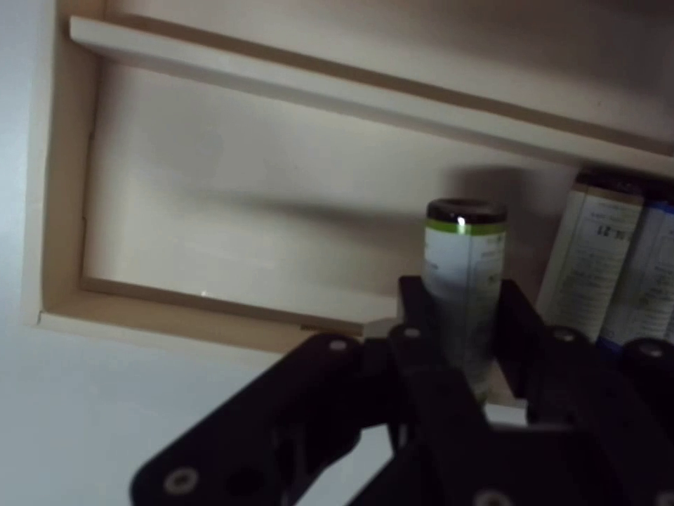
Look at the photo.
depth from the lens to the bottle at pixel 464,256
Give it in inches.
approximately 5.8 in
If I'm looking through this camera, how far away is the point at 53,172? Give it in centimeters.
approximately 16.8 cm
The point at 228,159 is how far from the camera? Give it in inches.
approximately 7.3 in
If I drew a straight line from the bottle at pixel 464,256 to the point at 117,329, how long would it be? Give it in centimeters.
approximately 12.1 cm
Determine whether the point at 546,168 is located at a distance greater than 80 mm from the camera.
yes
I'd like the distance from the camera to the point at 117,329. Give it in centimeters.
approximately 18.3 cm
